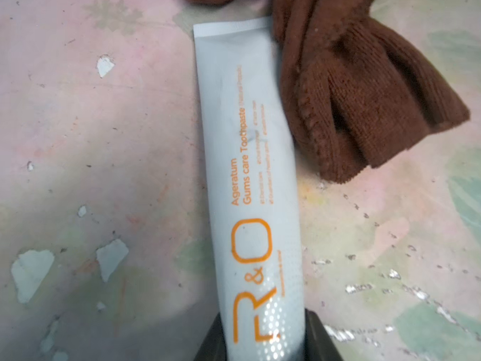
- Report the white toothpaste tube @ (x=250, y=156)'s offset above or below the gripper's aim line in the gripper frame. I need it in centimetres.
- up by 5.1 cm
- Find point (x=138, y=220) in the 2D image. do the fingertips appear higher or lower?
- lower
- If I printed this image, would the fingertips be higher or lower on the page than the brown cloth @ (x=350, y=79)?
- lower
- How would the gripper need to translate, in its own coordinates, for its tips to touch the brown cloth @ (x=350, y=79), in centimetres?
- right by 3.3 cm, up by 7.6 cm and forward by 4.0 cm
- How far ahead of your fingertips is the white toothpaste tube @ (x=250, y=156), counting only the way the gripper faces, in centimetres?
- 2.4 cm
